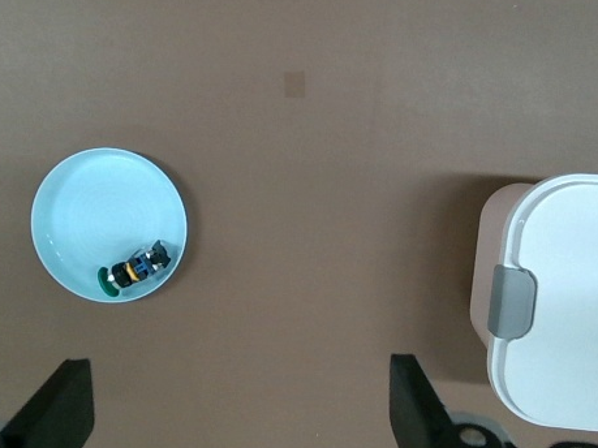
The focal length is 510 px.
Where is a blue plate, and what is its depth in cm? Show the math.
Pixel: (85, 203)
Edge pixels: (30, 225), (186, 225)
Size in pixels = 186 − 30 = 156 px
Actual size ≈ 18.6 cm
Distance from the camera = focal length × actual size ÷ size in pixels = 510 × 18.6 ÷ 156 = 60.8 cm
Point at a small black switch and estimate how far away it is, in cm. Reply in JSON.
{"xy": [134, 270], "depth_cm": 57.6}
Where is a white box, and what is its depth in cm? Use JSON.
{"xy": [592, 250], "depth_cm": 44.2}
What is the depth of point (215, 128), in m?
0.593
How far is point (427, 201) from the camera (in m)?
0.595
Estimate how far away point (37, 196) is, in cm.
58.7
